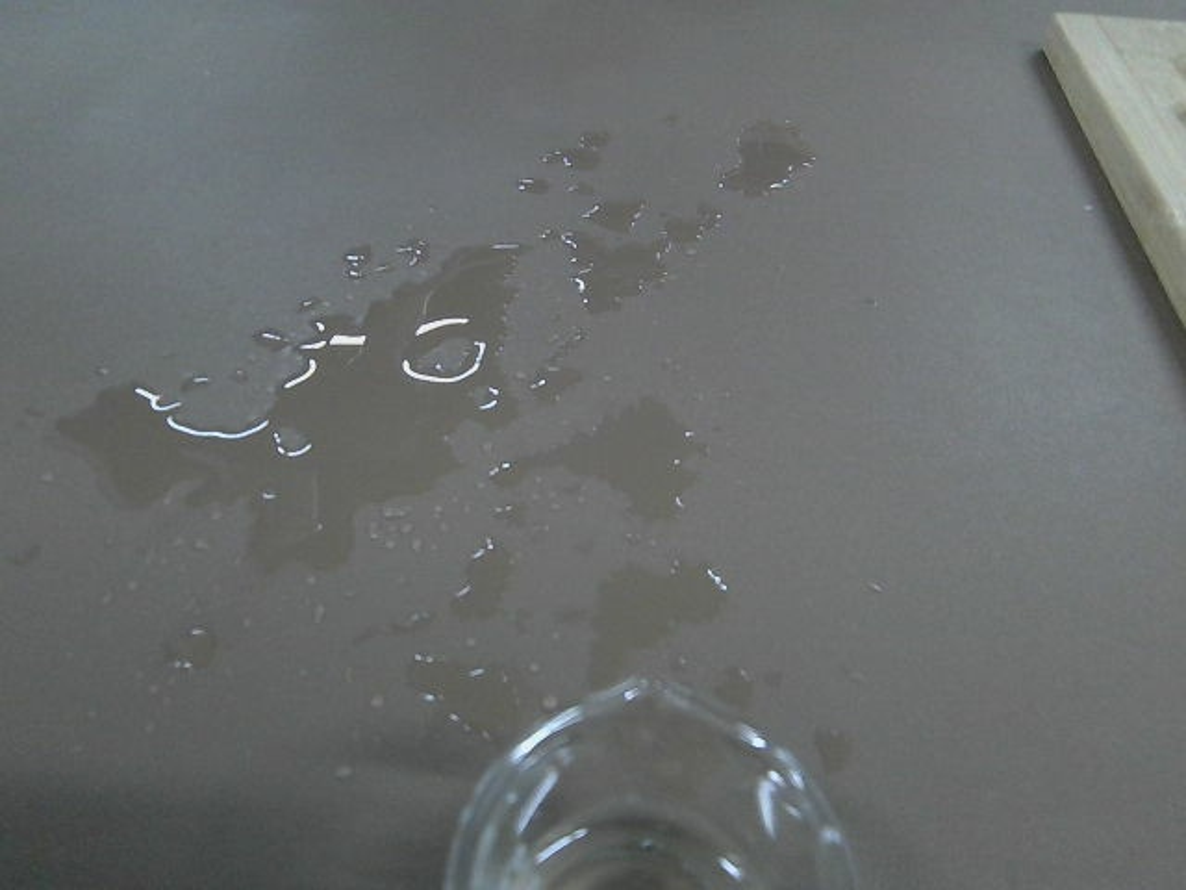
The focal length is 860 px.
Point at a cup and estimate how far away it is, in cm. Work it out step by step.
Position in the image: (643, 787)
Endpoints: (479, 784), (812, 784)
Apparent size = 812 − 479 = 333 px
True size ≈ 6.7 cm
Distance = focal length × true size / apparent size = 860 × 6.7 / 333 = 17.3 cm
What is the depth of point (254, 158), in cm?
33.9
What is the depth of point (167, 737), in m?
0.178
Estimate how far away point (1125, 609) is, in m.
0.204
